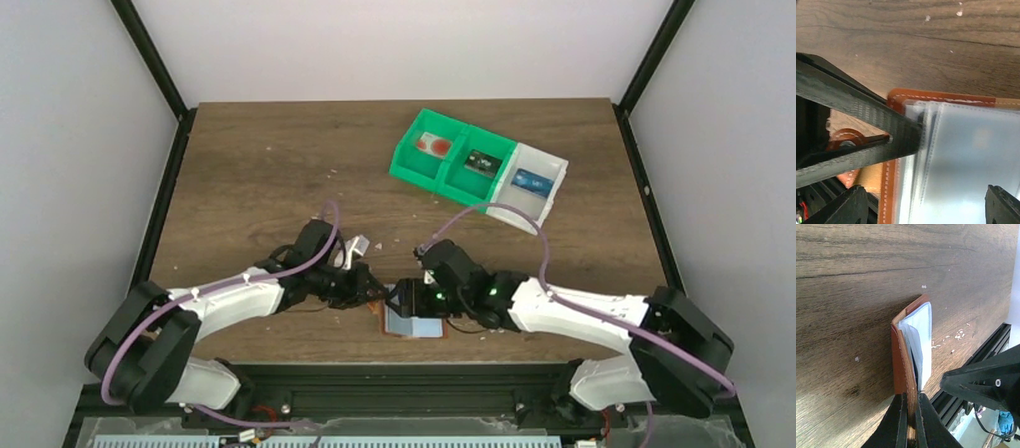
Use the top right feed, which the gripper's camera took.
Given the gripper's current pointing direction, how far ahead of the fingertips is the pale sleeves at [985, 154]? -> 2.5 cm
Which way should I jog the tool to line it up with the pale sleeves at [985, 154], left or right? -> right
